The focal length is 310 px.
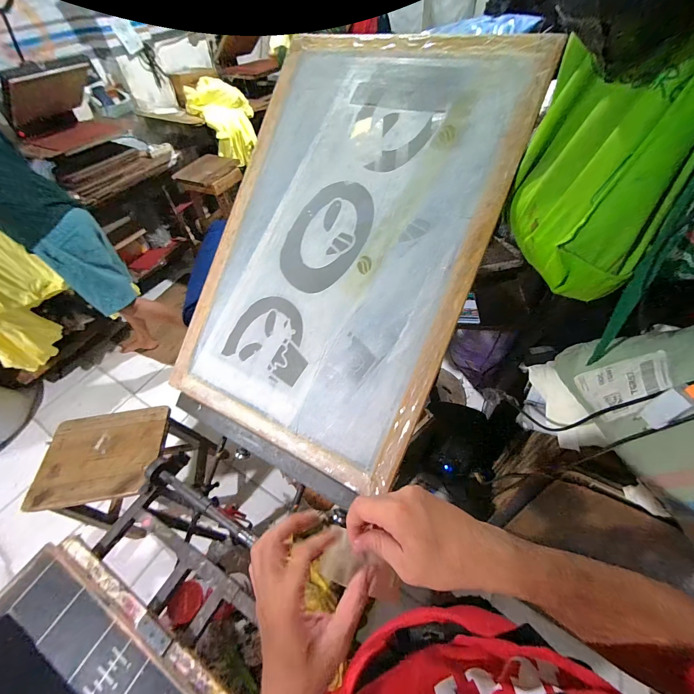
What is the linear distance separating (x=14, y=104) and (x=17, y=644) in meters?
2.37

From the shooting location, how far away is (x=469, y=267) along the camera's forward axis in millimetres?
540

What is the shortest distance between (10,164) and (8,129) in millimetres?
952

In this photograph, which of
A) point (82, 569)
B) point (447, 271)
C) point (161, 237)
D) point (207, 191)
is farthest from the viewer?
point (161, 237)

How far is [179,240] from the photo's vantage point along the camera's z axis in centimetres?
252.6

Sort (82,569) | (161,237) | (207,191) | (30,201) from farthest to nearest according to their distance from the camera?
(161,237), (207,191), (30,201), (82,569)

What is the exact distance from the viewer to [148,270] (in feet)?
7.91

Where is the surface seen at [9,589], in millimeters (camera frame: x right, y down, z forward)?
(-679, 487, 623)

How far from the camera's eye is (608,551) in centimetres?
68.5

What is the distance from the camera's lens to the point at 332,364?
61.5 centimetres

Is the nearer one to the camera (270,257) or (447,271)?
(447,271)

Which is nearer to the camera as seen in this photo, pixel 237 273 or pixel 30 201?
pixel 237 273

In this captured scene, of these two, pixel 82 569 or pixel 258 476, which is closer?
pixel 82 569

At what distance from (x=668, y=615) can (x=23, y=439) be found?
7.918 feet

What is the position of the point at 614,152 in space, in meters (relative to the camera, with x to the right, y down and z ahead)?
(0.329, -0.239, 0.382)

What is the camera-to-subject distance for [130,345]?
2009mm

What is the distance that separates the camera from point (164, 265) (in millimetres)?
2483

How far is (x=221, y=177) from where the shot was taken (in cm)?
194.6

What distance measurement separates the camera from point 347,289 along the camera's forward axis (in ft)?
2.02

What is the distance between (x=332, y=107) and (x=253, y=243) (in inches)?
12.98

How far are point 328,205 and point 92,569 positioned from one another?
0.90m

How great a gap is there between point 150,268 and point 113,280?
40.32 inches

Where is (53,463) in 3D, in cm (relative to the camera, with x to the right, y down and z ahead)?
(-94.0, 37.4, 99.5)
